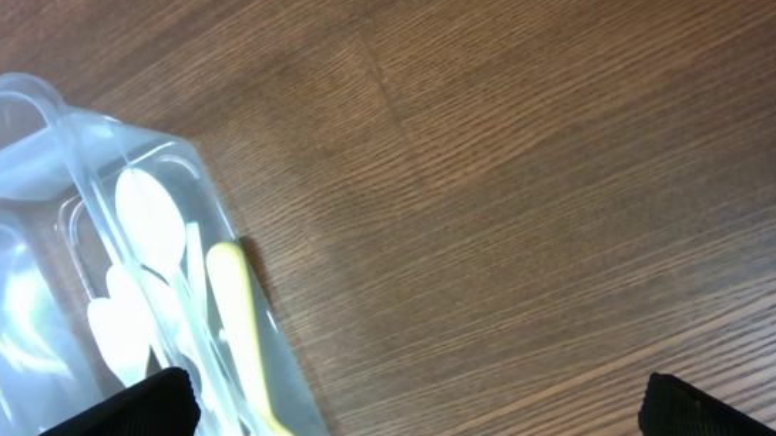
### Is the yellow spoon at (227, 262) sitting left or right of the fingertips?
Left.

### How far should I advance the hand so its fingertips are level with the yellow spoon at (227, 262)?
16 cm.

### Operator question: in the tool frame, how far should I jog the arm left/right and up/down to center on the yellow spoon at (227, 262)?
11 cm left, then 6 cm down.

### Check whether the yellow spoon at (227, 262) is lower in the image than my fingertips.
No.

